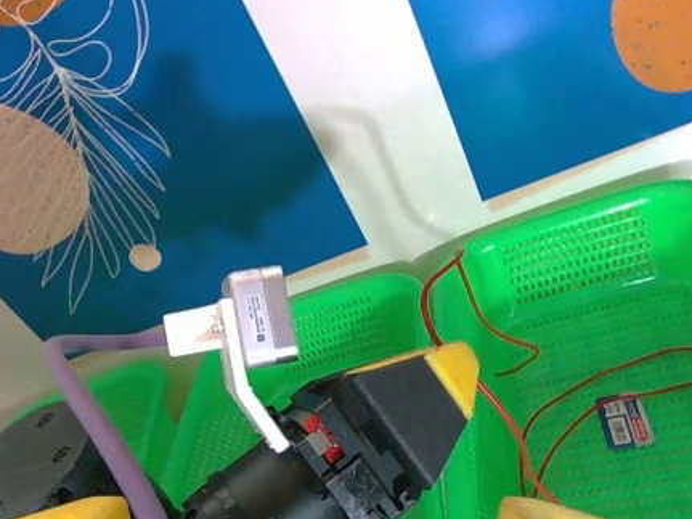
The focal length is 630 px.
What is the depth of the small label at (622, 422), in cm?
49.0
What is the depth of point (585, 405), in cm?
55.2
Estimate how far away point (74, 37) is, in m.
0.546
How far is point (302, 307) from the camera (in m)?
0.699
